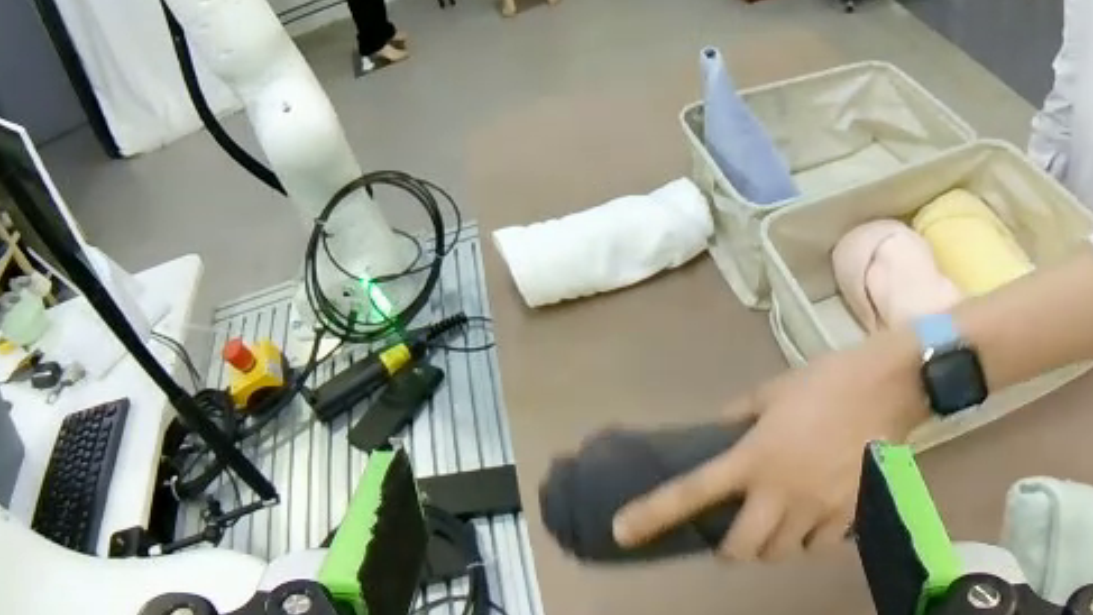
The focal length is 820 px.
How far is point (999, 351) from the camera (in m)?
0.419
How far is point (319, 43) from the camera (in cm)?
411.6
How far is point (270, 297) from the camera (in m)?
1.263
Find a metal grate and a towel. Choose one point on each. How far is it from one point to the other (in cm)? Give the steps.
Metal grate: at (458, 436), depth ≈ 97.6 cm
Towel: at (613, 245), depth ≈ 88.4 cm
Gap in the image plane ≈ 31.2 cm
Depth gap = 97.6 − 88.4 = 9.2 cm
Straight-line distance = √(gap in the image plane² + depth gap²) = √(31.2² + 9.2²) = 32.5 cm
